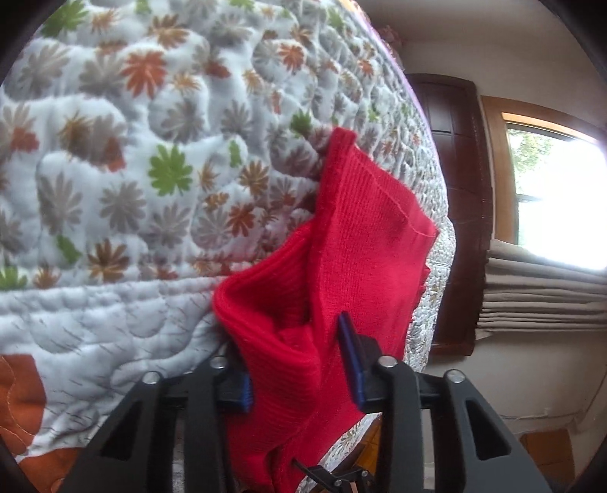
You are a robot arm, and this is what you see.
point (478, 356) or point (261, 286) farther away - point (478, 356)
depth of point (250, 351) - 7 centimeters
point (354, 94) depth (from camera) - 10 centimeters
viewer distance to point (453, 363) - 109 centimeters
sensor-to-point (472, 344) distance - 102 centimeters
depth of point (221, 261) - 8 centimeters
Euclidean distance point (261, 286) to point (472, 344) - 147 centimeters
